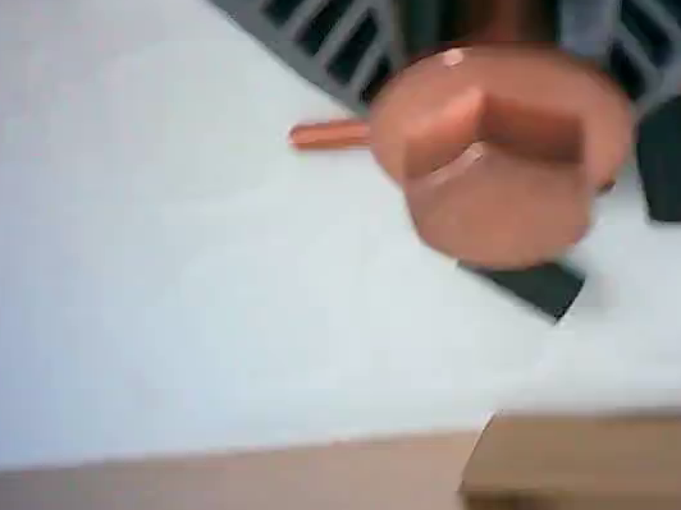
(1) Depth of the surface at [232, 394] from the viewer?
Solution: 15 inches
(2) What's the camera depth reading for the surface at [137, 9]?
Solution: 16 inches
(3) Could you work out the distance between the surface at [232, 394] and the surface at [191, 164]?
Solution: 6 inches
(4) Using depth, how far is the surface at [137, 9] from the surface at [250, 145]?
Solution: 5 inches
